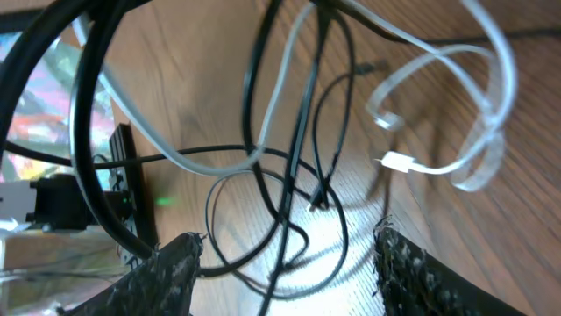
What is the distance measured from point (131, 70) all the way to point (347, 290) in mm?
675

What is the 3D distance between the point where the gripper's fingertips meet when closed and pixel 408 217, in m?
0.189

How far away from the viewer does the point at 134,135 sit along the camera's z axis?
61.5 centimetres

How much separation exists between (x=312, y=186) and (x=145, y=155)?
0.399 meters

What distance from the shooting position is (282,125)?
0.352 metres

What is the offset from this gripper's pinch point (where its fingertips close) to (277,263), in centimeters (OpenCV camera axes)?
(0.0, 8.8, 23.0)

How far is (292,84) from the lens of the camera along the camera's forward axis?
352 mm

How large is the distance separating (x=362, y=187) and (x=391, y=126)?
6.3 cm

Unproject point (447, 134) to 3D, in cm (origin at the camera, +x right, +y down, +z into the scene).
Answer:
(14.2, -1.8, 23.6)

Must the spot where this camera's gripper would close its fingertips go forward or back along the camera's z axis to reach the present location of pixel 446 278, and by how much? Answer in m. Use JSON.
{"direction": "back", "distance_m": 0.031}

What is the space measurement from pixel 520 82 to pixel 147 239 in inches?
20.97

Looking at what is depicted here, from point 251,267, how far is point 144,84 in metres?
0.479

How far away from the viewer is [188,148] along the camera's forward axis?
1.565 ft

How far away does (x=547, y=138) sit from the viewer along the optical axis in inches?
7.73

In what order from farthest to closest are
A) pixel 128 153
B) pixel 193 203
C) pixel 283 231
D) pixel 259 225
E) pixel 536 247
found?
pixel 128 153 > pixel 193 203 > pixel 259 225 > pixel 283 231 > pixel 536 247

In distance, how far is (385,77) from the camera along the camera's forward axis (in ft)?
0.912

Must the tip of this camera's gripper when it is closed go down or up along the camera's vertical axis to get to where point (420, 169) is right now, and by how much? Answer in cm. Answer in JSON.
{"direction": "up", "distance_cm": 2.3}

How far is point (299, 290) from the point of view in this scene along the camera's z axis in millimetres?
302

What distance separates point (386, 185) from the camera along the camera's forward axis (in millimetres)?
262

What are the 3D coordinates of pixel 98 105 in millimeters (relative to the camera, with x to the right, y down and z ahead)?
(-609, -173, 960)

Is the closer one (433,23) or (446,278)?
(446,278)

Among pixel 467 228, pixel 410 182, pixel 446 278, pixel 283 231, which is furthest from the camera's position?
pixel 283 231

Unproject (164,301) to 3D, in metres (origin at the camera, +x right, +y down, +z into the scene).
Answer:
(-0.032, 0.041, 0.081)

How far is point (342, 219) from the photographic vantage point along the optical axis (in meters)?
0.284

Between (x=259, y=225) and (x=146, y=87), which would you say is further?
(x=146, y=87)

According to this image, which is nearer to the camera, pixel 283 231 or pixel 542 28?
pixel 542 28

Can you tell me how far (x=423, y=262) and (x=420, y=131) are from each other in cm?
20.7
